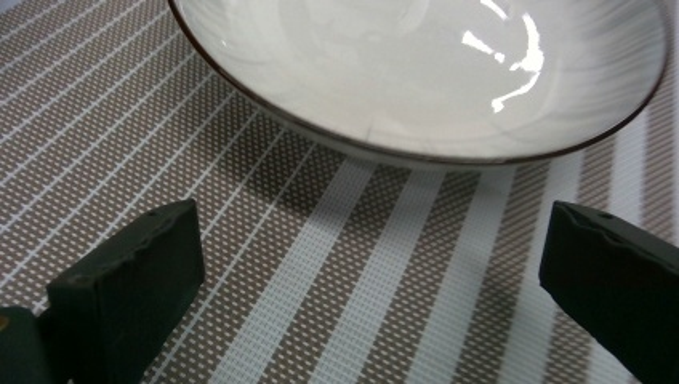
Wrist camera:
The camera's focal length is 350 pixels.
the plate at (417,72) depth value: 135 mm
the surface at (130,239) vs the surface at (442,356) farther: The surface at (442,356)
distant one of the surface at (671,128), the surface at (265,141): The surface at (671,128)
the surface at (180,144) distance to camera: 119 mm
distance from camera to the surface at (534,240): 113 mm
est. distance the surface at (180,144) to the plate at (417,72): 92 mm
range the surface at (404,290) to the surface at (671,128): 137 mm
